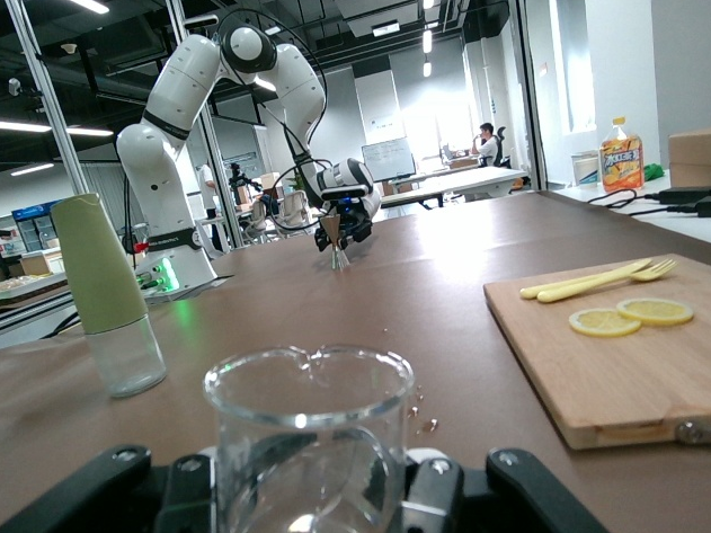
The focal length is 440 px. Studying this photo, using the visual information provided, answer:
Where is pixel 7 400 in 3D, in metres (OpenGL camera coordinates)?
(-0.462, -0.178, -0.576)

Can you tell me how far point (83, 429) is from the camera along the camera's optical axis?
0.45m

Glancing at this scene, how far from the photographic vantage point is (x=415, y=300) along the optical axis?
637 mm

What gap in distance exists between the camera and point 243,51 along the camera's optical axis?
964 mm

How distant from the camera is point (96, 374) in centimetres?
60.5

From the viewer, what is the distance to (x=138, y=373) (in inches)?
20.10

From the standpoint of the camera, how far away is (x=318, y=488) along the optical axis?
0.10 meters

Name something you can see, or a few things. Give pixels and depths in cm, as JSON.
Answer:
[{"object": "orange drink bottle", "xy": [621, 149], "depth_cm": 116.6}]

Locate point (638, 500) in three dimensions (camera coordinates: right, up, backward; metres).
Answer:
(0.149, -0.123, -0.225)

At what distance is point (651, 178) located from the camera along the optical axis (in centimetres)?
131.3

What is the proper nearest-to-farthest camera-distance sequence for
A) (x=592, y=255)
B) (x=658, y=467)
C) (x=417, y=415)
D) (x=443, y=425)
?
(x=658, y=467)
(x=443, y=425)
(x=417, y=415)
(x=592, y=255)

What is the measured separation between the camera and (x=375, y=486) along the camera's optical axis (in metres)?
0.11

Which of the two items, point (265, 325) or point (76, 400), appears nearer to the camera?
point (76, 400)

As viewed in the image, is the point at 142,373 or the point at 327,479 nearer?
the point at 327,479

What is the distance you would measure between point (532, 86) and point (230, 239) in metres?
1.22

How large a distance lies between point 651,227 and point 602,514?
683mm

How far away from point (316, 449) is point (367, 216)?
0.97 m

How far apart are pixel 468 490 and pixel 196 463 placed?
7.0cm
